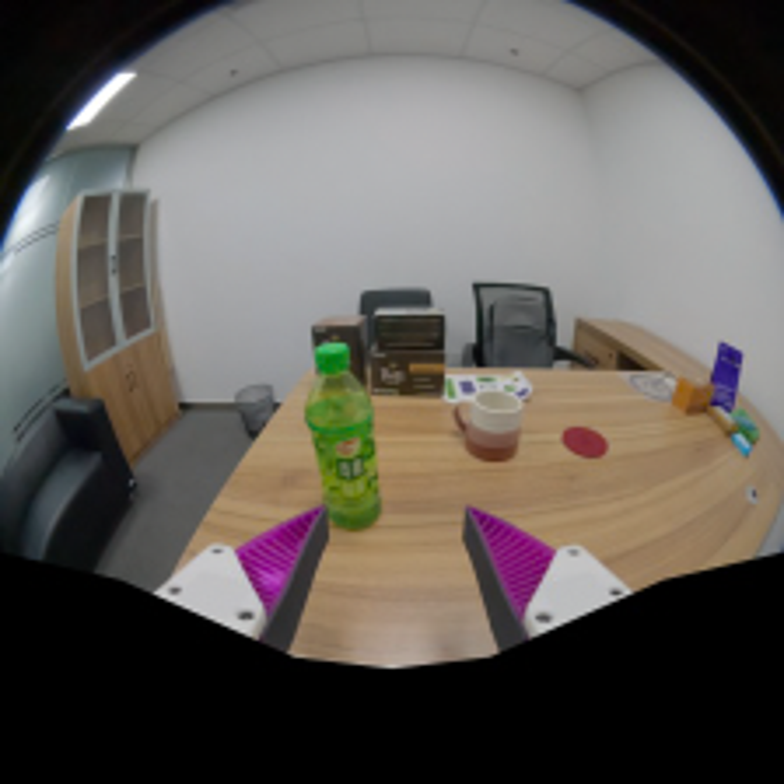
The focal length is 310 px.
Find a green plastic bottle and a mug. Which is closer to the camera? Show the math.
Green plastic bottle: pixel (341, 442), depth ≈ 26.7 cm
Mug: pixel (495, 421), depth ≈ 39.2 cm
Compare the depths: 26.7 < 39.2
Closer to the camera: green plastic bottle
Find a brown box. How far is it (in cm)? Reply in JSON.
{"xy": [407, 351], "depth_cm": 56.9}
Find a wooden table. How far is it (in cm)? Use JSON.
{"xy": [526, 491], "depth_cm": 35.2}
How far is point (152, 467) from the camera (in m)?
1.476
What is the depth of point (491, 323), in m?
1.259
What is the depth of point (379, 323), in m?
0.554
